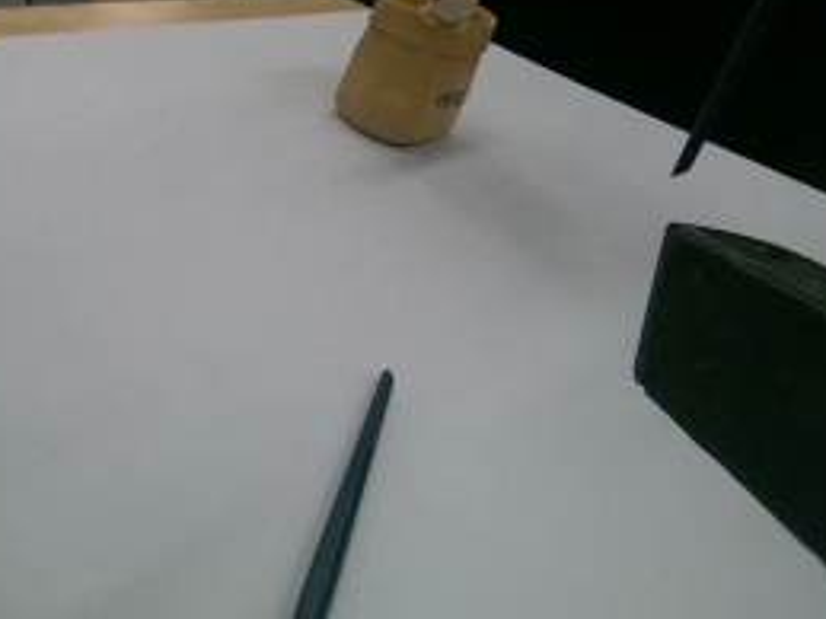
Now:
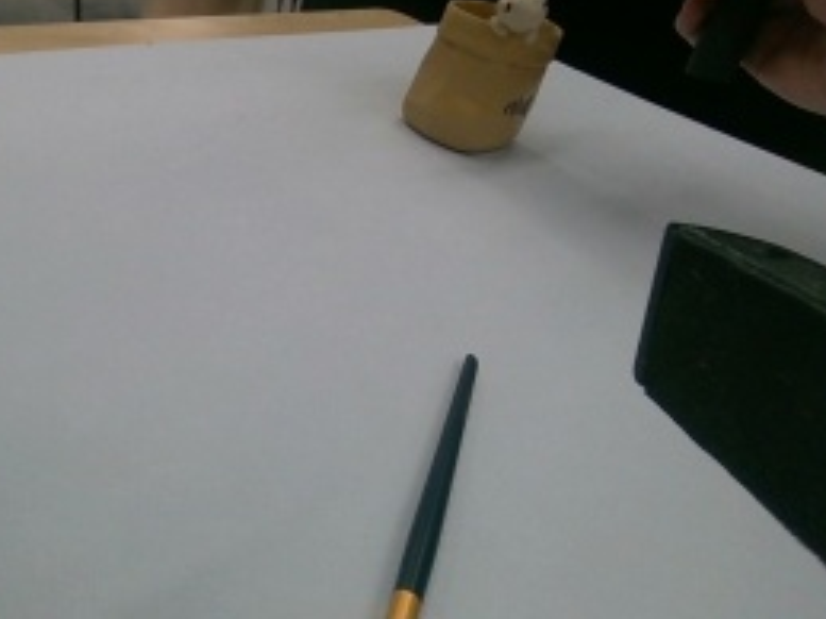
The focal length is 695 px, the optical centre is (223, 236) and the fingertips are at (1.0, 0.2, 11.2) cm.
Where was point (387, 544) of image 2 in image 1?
[299, 551]
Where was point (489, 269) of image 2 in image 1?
[416, 271]
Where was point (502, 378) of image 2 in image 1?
[422, 390]
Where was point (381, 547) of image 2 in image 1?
[294, 554]
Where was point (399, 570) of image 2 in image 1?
[306, 578]
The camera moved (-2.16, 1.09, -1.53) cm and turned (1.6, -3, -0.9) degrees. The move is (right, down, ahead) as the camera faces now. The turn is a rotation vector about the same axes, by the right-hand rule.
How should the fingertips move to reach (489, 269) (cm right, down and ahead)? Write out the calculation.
Same point in image 1: (416, 271)
Lens distortion: small
With the camera's turn undone = (416, 271) rotated by (-1.6, 3, 0.9) degrees = (455, 295)
Parallax in x = 455 - 489 = -34 px
Pixels from centre = 455 - 223 = 232 px
Depth = (focal length · move right - pixels from centre · move ahead) / parallax = (695 · (-2.16) - 232 · (-1.53)) / (-34) = (-1501.2 - (-354.96)) / (-34) = -1146.24 / (-34) = 33.7 cm
Right of the camera = (x - centre x) · depth / focal length = (489 - 223) · 33.7 / 695 = 12.9 cm
Down from the camera = (y - centre y) · depth / focal length = (269 - 236) · 33.7 / 695 = 1.6 cm
From the fingertips = (right, down, depth) - fingertips = (12.9, 1.6, 33.7) - (1.0, 0.2, 11.2) = (11.9, 1.4, 22.5) cm
Between the fingers? no
